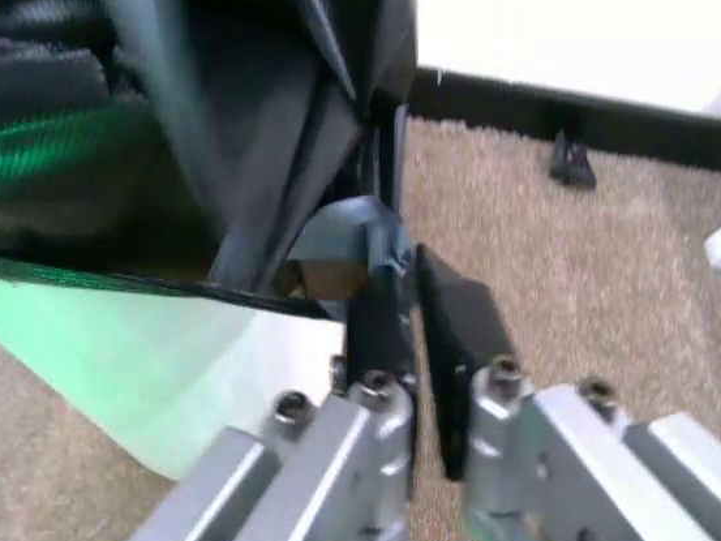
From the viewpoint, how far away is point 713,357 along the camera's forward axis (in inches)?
15.08

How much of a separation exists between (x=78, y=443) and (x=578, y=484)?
1.235 ft

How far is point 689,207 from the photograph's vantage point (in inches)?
18.43

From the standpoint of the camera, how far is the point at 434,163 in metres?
0.484

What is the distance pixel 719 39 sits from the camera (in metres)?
0.411

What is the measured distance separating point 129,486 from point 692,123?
619 mm

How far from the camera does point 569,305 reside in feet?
1.325

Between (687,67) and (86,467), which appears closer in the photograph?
(86,467)

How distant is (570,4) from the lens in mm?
417

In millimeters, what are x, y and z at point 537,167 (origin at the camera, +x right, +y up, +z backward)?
(206, 90, -488)

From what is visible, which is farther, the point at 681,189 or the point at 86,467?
the point at 681,189

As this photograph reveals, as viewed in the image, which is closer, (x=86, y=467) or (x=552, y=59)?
(x=86, y=467)

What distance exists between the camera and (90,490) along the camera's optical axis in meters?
0.315

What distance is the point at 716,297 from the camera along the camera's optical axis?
414 mm

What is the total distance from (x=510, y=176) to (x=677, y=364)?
0.212 meters

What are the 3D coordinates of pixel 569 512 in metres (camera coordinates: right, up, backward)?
(0.034, -0.030, -0.068)

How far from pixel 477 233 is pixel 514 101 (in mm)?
139

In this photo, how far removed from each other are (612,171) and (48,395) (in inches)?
23.40

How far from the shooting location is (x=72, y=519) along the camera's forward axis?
0.306 meters

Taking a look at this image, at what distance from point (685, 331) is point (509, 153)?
0.224m

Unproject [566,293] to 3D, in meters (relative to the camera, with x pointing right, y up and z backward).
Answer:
(0.201, -0.017, -0.410)
